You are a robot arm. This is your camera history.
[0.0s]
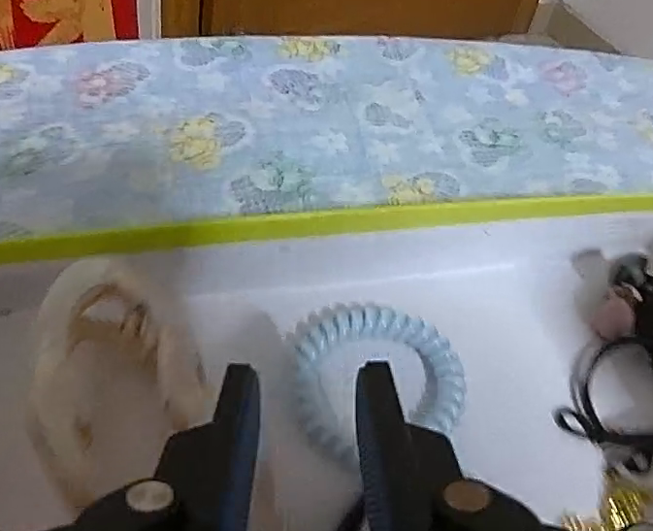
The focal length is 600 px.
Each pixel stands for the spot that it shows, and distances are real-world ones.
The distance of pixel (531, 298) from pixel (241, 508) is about 6 inches.
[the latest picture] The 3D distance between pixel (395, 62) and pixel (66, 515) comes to 10 inches.
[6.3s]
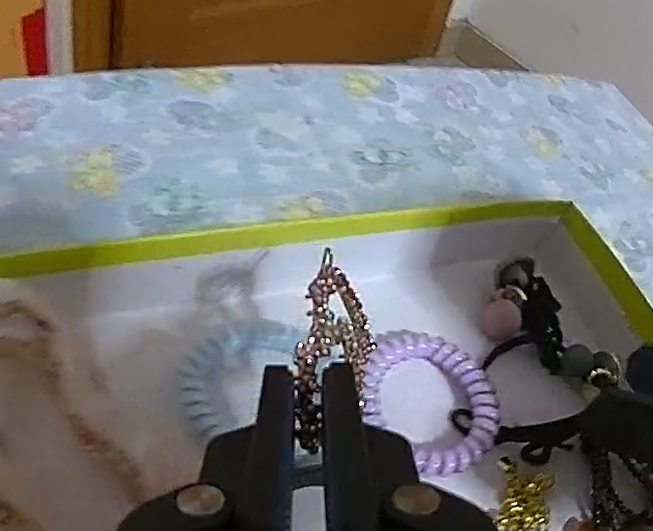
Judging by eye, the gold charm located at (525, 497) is 7 inches from the camera.
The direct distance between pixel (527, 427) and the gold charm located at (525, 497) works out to 1 inch.
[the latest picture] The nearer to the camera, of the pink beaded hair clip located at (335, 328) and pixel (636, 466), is the pink beaded hair clip located at (335, 328).
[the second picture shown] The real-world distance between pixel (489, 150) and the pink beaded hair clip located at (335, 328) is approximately 8 inches.
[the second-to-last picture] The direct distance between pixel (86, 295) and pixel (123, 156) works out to 4 inches.
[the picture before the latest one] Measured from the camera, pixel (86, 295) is 6 inches away.
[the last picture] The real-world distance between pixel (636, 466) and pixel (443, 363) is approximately 3 inches.
